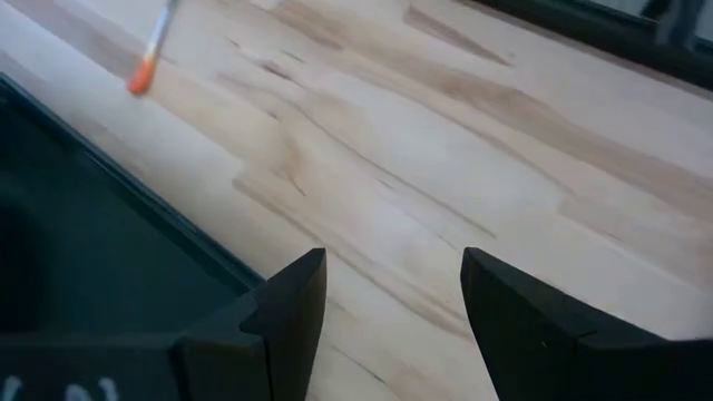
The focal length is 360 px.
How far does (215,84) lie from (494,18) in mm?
246

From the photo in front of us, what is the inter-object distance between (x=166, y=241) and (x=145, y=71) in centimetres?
17.3

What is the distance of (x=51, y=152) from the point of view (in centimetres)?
31.6

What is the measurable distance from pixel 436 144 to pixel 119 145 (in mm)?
266

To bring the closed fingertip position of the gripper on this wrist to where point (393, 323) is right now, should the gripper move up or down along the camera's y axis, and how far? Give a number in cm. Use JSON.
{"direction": "down", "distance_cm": 5.8}

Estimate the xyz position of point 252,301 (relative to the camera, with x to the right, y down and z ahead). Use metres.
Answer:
(-0.022, 0.020, 0.073)

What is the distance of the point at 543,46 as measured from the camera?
0.290m

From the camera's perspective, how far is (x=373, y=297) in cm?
24.0

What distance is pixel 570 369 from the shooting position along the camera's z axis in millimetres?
61

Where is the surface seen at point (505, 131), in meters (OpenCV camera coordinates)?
(0.106, -0.053, 0.269)

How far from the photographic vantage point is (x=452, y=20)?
0.310 meters

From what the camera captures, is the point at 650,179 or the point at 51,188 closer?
the point at 650,179

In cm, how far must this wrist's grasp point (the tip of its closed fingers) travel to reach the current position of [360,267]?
14.1

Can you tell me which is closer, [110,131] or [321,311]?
[321,311]

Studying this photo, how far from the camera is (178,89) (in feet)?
1.062

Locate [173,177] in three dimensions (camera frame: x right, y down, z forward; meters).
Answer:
(-0.151, -0.021, 0.292)

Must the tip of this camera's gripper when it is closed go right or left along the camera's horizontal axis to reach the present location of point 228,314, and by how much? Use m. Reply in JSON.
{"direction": "left", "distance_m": 0.035}

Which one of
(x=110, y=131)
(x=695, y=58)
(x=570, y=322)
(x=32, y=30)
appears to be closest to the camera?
(x=570, y=322)

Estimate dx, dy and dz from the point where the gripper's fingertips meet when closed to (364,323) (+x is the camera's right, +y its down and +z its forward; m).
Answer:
(-0.008, 0.059, 0.126)

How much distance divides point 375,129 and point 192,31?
0.700ft

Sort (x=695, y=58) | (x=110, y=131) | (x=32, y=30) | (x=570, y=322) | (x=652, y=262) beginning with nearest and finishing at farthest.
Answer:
(x=570, y=322)
(x=652, y=262)
(x=695, y=58)
(x=110, y=131)
(x=32, y=30)

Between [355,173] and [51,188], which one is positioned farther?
[51,188]

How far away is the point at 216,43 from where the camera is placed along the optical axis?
0.337 m

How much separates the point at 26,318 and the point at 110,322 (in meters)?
0.070

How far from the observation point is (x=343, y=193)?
268mm

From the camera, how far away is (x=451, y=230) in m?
0.248

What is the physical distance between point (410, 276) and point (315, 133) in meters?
0.133
